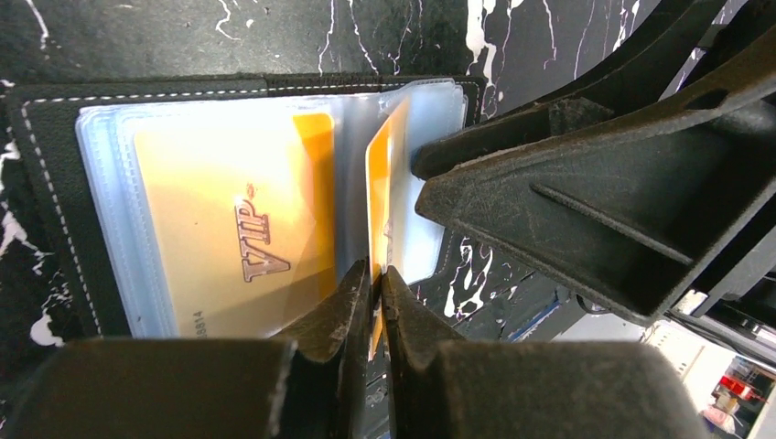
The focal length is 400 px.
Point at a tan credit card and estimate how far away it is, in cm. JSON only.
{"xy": [238, 182], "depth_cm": 11.4}
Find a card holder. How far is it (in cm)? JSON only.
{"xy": [47, 107], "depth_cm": 8.8}
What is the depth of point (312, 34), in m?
0.12
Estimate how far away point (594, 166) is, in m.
0.12
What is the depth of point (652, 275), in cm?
12.2
